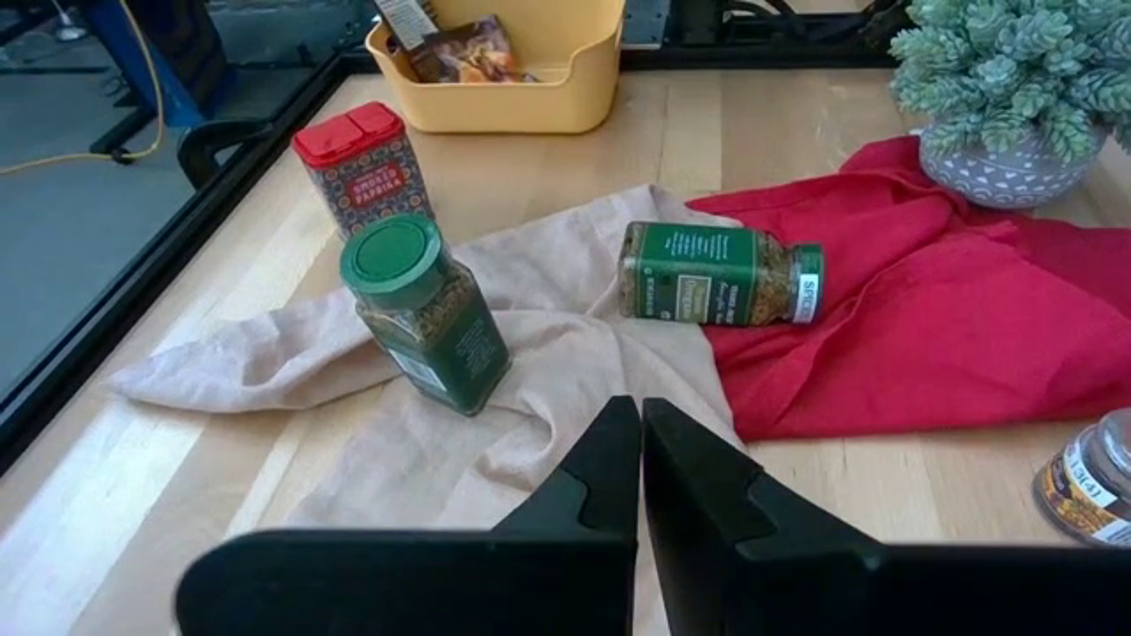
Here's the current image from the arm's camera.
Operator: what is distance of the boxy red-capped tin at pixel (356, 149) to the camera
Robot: 14.2 inches
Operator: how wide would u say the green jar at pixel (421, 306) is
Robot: 2.0 inches
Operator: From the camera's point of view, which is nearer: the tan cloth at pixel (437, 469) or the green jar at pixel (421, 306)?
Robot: The green jar
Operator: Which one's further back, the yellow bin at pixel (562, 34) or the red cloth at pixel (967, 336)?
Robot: The yellow bin
